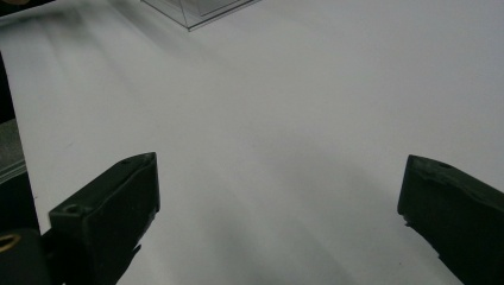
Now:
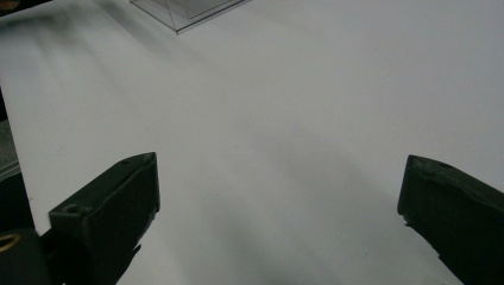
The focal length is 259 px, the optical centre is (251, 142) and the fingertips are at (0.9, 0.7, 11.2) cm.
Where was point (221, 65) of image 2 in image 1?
[234, 63]
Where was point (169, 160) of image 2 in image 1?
[172, 160]
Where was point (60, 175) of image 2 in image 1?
[66, 173]
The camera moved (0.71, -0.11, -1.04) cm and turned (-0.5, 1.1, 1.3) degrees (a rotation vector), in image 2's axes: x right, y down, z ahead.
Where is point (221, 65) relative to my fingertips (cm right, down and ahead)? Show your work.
In image 1: (234, 63)
Lens distortion: small
Corrected for the turn = (234, 63) rotated by (0.5, -1.1, -1.3) degrees = (227, 61)
Disparity in x = 227 − 221 = 6 px, too small to triangulate
Depth by eye ≈ 26.3 cm
Right of the camera = (x − centre x) × depth / focal length = (221 − 251) × 26.3 / 259 = -3.0 cm
Down from the camera = (y − centre y) × depth / focal length = (65 − 142) × 26.3 / 259 = -7.8 cm
From the fingertips = (right, down, depth) − fingertips = (-3.0, -7.8, 26.3) − (0.9, 0.7, 11.2) = (-3.9, -8.5, 15.1) cm
Between the fingers? no
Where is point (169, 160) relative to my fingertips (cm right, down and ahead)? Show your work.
In image 1: (172, 160)
Lens distortion: small
Corrected for the turn = (172, 160) rotated by (0.5, -1.1, -1.3) degrees = (167, 160)
Disparity in x = 167 − 169 = -2 px, too small to triangulate
Depth by eye ≈ 19.3 cm
Right of the camera = (x − centre x) × depth / focal length = (169 − 251) × 19.3 / 259 = -6.1 cm
Down from the camera = (y − centre y) × depth / focal length = (160 − 142) × 19.3 / 259 = 1.3 cm
From the fingertips = (right, down, depth) − fingertips = (-6.1, 1.3, 19.3) − (0.9, 0.7, 11.2) = (-7.0, 0.6, 8.1) cm
Between the fingers? no
